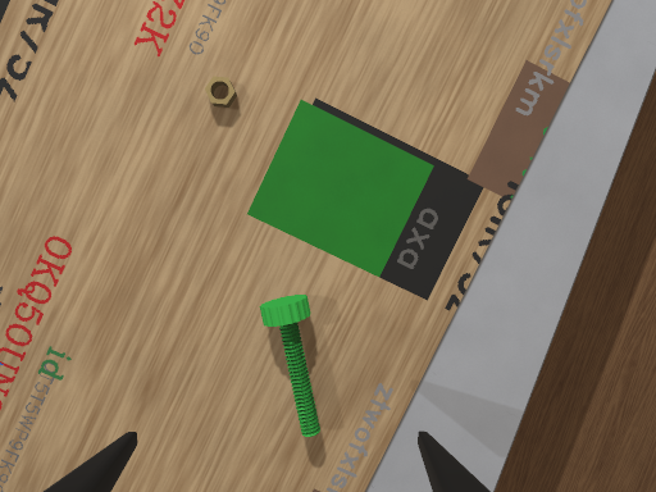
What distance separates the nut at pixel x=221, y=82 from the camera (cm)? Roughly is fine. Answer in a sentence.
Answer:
It's roughly 21 cm from the lens.
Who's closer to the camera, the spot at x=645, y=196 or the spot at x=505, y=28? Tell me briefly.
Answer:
Should be the spot at x=505, y=28.
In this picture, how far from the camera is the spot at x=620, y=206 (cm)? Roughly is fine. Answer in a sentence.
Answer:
The camera is 108 cm from the spot at x=620, y=206.
